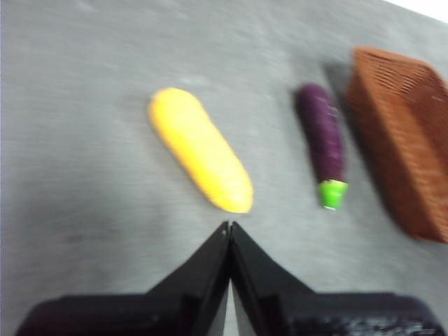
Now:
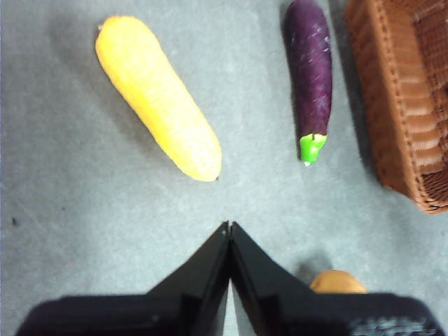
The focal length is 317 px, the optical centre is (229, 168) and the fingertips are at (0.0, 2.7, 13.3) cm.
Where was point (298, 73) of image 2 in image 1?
[310, 134]
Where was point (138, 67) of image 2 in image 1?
[184, 121]
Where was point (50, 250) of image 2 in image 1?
[94, 267]
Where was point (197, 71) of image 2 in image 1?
[228, 134]
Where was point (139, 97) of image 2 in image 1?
[182, 145]
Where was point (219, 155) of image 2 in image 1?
[250, 188]
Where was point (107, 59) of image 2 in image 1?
[157, 118]
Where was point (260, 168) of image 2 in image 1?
[286, 211]
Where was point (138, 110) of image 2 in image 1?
[180, 156]
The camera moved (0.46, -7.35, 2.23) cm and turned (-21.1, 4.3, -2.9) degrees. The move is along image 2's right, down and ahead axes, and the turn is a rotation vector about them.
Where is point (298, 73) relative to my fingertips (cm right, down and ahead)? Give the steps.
Same point in image 1: (310, 134)
Lens distortion: small
Without the rotation = (310, 134) rotated by (21.1, -4.3, 2.9) degrees = (297, 11)
Parallax in y = 11 − 73 = -62 px
Pixels from centre = 11 − 168 = -157 px
Depth = (focal length × move down − pixels from centre × move ahead) ÷ parallax = (317 × (-7.35) − (-157) × 2.23) ÷ (-62) = (-2329.95 − (-350.11)) ÷ (-62) = -1979.84 ÷ (-62) = 31.9 cm
Right of the camera = (x − centre x) × depth ÷ focal length = (298 − 229) × 31.9 ÷ 317 = 6.9 cm
Down from the camera = (y − centre y) × depth ÷ focal length = (73 − 168) × 31.9 ÷ 317 = -9.6 cm
Offset = (right, down, depth) − fingertips = (6.9, -9.6, 31.9) − (0.0, 2.7, 13.3) = (6.9, -12.3, 18.6) cm
Would closing now pinch that exact spot? no
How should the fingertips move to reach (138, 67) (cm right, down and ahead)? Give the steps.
Same point in image 1: (184, 121)
Lens distortion: small
Without the rotation = (184, 121) rotated by (21.1, -4.3, 2.9) degrees = (157, -17)
Parallax in y = -17 − 67 = -84 px
Pixels from centre = -17 − 168 = -185 px
Depth = (focal length × move down − pixels from centre × move ahead) ÷ parallax = (317 × (-7.35) − (-185) × 2.23) ÷ (-84) = (-2329.95 − (-412.55)) ÷ (-84) = -1917.4 ÷ (-84) = 22.8 cm
Right of the camera = (x − centre x) × depth ÷ focal length = (138 − 229) × 22.8 ÷ 317 = -6.5 cm
Down from the camera = (y − centre y) × depth ÷ focal length = (67 − 168) × 22.8 ÷ 317 = -7.3 cm
Offset = (right, down, depth) − fingertips = (-6.5, -7.3, 22.8) − (0.0, 2.7, 13.3) = (-6.5, -10.0, 9.5) cm
Would closing now pinch that exact spot? no
